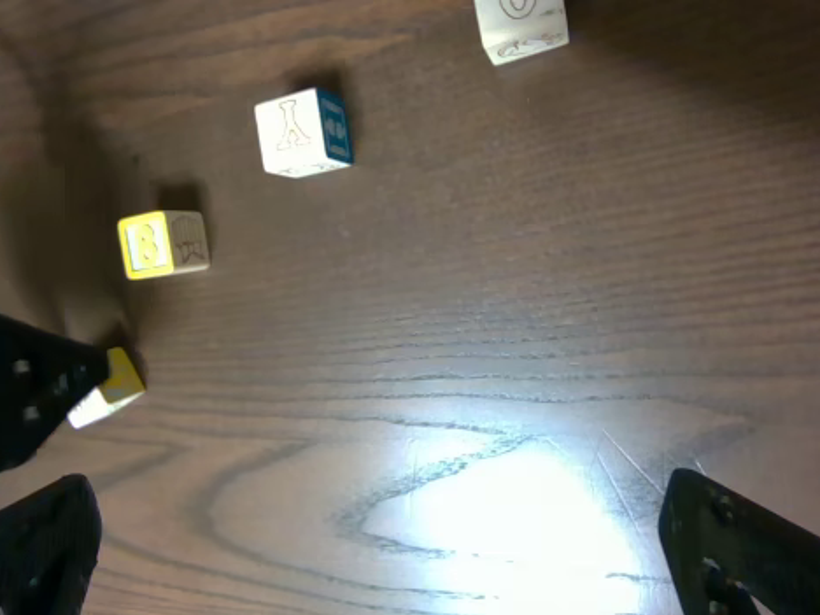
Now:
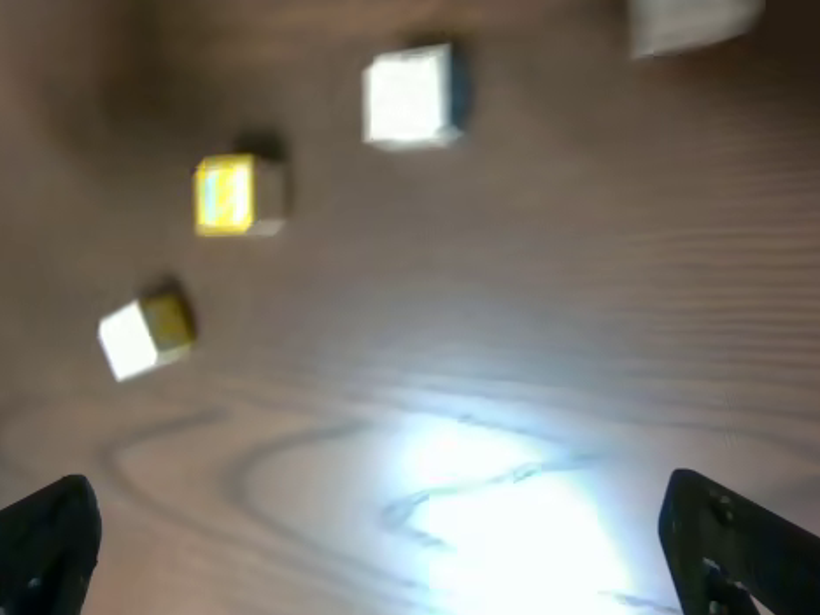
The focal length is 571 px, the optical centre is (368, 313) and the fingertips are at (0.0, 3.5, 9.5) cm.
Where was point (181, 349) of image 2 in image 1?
[133, 397]
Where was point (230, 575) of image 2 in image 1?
[205, 606]
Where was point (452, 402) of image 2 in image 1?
[386, 406]
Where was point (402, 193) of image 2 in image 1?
[309, 216]
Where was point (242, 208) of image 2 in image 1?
[163, 249]
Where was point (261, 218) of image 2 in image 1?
[183, 257]
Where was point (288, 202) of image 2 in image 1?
[210, 239]
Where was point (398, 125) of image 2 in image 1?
[290, 154]
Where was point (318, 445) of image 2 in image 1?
[269, 467]
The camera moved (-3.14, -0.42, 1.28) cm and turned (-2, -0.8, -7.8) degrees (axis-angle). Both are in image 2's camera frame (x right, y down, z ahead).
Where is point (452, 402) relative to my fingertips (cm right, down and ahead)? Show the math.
In image 1: (386, 406)
Lens distortion: small
Corrected for the turn = (386, 406) rotated by (2, 0.8, 7.8) degrees = (382, 388)
Parallax in x = 382 - 452 = -70 px
Pixels from centre = 382 - 368 = 14 px
Depth = (focal length × move right - pixels from centre × move ahead) / parallax = (571 × (-3.14) - 14 × 1.28) / (-70) = (-1792.94 - 17.92) / (-70) = -1810.86 / (-70) = 25.9 cm
Right of the camera = (x - centre x) × depth / focal length = (452 - 368) × 25.9 / 571 = 3.8 cm
Down from the camera = (y - centre y) × depth / focal length = (402 - 313) × 25.9 / 571 = 4.0 cm
Offset = (right, down, depth) - fingertips = (3.8, 4.0, 25.9) - (0.0, 3.5, 9.5) = (3.8, 0.5, 16.4) cm
Between the fingers? no
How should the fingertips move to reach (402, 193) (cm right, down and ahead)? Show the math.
In image 1: (309, 216)
Lens distortion: small
Corrected for the turn = (309, 216) rotated by (2, 0.8, 7.8) degrees = (332, 189)
Parallax in x = 332 - 402 = -70 px
Pixels from centre = 332 - 368 = -36 px
Depth = (focal length × move right - pixels from centre × move ahead) / parallax = (571 × (-3.14) - (-36) × 1.28) / (-70) = (-1792.94 - (-46.08)) / (-70) = -1746.86 / (-70) = 25.0 cm
Right of the camera = (x - centre x) × depth / focal length = (402 - 368) × 25.0 / 571 = 1.5 cm
Down from the camera = (y - centre y) × depth / focal length = (193 - 313) × 25.0 / 571 = -5.3 cm
Offset = (right, down, depth) - fingertips = (1.5, -5.3, 25.0) - (0.0, 3.5, 9.5) = (1.5, -8.8, 15.5) cm
Between the fingers? no
